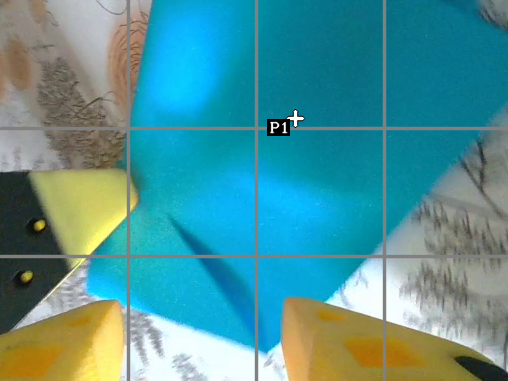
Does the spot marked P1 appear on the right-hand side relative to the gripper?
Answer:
yes
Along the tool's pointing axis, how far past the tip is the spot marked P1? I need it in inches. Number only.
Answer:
1.2
